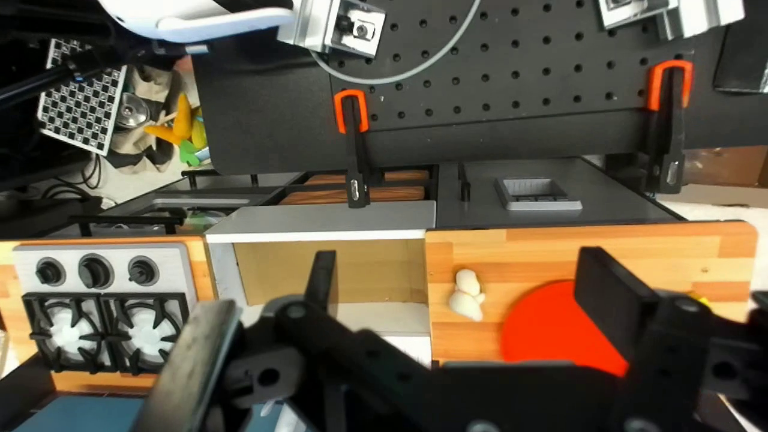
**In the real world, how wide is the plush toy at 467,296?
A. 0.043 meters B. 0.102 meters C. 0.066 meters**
A.

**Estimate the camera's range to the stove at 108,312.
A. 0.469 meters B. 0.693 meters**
B.

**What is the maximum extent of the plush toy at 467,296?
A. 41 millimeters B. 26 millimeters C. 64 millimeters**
C.

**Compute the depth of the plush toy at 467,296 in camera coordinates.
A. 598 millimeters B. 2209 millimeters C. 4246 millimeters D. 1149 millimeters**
A.

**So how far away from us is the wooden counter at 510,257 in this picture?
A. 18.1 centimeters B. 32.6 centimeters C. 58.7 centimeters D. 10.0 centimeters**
C.

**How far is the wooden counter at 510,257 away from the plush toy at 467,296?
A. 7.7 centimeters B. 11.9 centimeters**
A.

